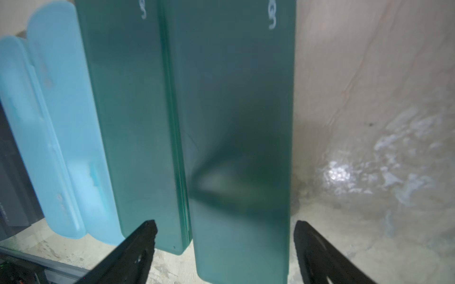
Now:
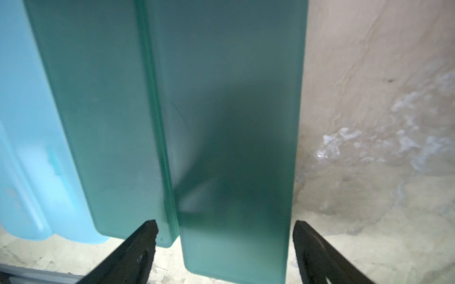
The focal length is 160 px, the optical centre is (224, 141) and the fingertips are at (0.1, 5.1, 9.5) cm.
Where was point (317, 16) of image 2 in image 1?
[305, 71]
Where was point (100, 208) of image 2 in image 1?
[126, 216]
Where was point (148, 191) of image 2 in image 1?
[166, 203]
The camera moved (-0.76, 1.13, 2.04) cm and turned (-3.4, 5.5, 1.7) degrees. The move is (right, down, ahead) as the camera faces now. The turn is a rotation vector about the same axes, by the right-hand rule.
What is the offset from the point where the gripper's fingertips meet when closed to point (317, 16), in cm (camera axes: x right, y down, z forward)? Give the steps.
In image 1: (305, 71)
Lens distortion: small
Corrected for the turn = (305, 71) rotated by (3.4, -5.5, -1.7) degrees = (286, 61)
Parallax in y = 61 - 16 = 45 px
Pixels from centre = 61 - 141 = -80 px
Depth = (focal length * move down - pixels from centre * move ahead) / parallax = (160 * 1.13 - (-80) * 2.04) / 45 = (180.8 - (-163.2)) / 45 = 344 / 45 = 7.6 cm
Right of the camera ≈ 4.5 cm
Down from the camera ≈ -5.6 cm
From the fingertips = (right, down, depth) - fingertips = (4.5, -5.6, 7.6) - (0.1, 5.1, 9.5) = (4.4, -10.7, -1.9) cm
Between the fingers? no
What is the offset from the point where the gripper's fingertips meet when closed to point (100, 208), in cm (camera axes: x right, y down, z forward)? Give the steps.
In image 1: (126, 216)
Lens distortion: small
Corrected for the turn = (126, 216) rotated by (3.4, -5.5, -1.7) degrees = (109, 212)
Parallax in x = 109 - 100 = 9 px, too small to triangulate
Depth ≈ 12.2 cm
Right of the camera ≈ -9.6 cm
Down from the camera ≈ 4.8 cm
From the fingertips = (right, down, depth) - fingertips = (-9.6, 4.8, 12.2) - (0.1, 5.1, 9.5) = (-9.7, -0.3, 2.7) cm
Between the fingers? no
